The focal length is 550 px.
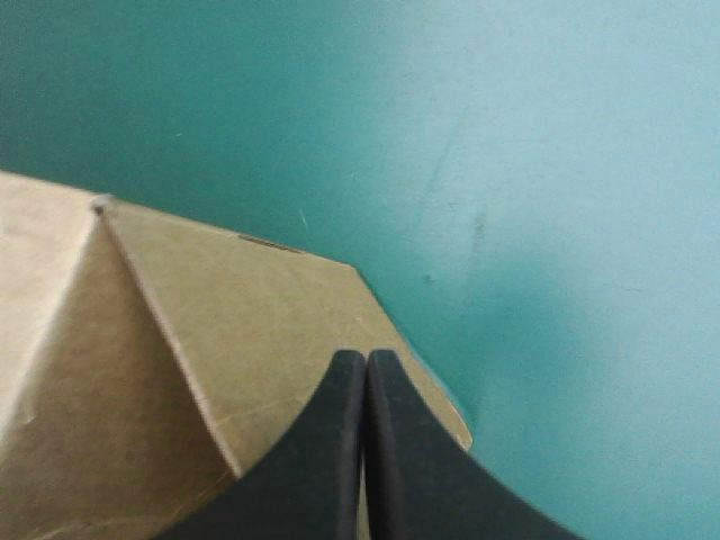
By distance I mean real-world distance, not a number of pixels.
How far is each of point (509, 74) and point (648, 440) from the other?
0.18m

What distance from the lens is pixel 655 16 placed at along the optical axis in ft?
0.86

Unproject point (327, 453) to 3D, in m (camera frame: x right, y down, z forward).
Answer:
(-0.004, 0.030, 0.079)

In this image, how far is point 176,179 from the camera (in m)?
0.33

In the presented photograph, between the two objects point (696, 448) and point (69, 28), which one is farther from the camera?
point (69, 28)

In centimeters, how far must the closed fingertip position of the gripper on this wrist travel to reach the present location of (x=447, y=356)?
16.8

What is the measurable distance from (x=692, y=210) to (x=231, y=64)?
0.25 metres

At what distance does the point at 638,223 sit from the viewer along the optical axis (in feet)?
0.85

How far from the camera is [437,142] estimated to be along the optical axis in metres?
0.29

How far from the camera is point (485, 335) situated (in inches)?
10.93

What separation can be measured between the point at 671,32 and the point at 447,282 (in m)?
0.16

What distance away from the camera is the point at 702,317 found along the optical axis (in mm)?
252

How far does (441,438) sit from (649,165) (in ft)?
0.74

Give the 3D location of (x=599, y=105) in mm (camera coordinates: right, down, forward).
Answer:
(114, -66, 267)

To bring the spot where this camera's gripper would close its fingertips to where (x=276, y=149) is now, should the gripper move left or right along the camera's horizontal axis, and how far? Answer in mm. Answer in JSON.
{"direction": "left", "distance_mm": 48}

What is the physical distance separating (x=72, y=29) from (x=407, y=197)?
23.9 centimetres

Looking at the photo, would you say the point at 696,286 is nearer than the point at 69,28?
Yes

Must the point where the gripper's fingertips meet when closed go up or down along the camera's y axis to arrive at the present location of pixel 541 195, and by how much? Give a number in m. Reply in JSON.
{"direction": "up", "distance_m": 0.056}

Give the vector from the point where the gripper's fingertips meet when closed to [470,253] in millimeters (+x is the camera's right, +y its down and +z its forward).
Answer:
(55, -27, 159)

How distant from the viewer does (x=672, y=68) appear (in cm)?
25.9

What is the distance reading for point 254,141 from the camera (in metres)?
0.31

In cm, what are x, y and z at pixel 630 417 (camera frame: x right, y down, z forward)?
(12.5, 8.0, 25.8)

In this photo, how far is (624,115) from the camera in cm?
26.4

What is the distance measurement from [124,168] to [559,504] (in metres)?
0.30
